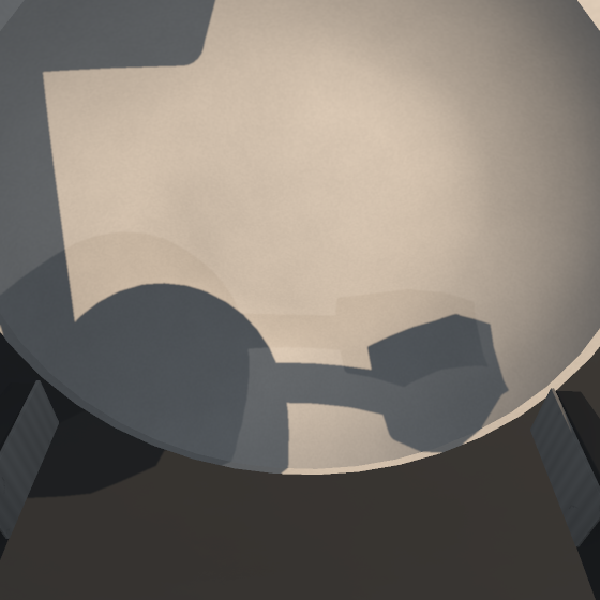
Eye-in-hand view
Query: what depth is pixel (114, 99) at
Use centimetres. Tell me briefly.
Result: Along the camera's viewing axis, pixel (114, 99) is 10.9 centimetres out.
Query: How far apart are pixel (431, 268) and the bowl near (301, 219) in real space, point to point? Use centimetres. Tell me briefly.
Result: The distance from pixel (431, 268) to the bowl near (301, 219) is 3.8 centimetres.
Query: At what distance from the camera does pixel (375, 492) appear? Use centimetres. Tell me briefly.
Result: From the viewpoint of this photo, pixel (375, 492) is 22.5 centimetres away.
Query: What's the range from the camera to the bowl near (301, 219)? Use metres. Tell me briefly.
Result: The bowl near (301, 219) is at a depth of 0.135 metres.
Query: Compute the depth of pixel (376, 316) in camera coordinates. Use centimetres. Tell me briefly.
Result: The depth of pixel (376, 316) is 15.5 centimetres.
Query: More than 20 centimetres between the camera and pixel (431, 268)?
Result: no
